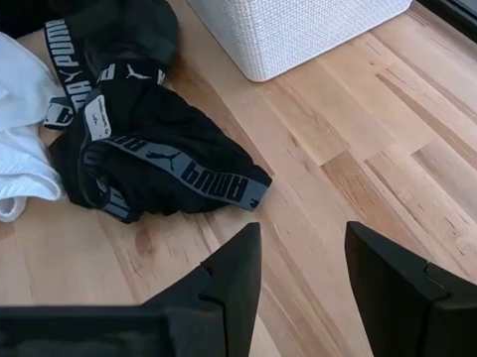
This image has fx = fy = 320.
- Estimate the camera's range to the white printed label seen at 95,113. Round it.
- 0.35 m
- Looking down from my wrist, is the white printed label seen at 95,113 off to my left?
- yes
